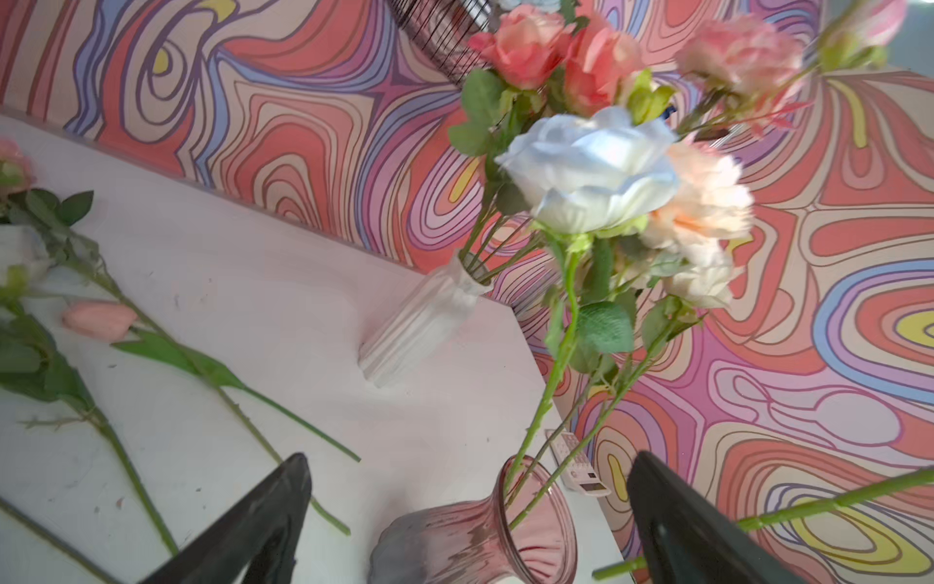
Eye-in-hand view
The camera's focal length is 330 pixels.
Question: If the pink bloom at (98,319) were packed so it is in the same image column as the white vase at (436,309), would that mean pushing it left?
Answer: no

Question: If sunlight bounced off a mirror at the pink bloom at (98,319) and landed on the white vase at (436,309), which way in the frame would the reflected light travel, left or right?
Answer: right

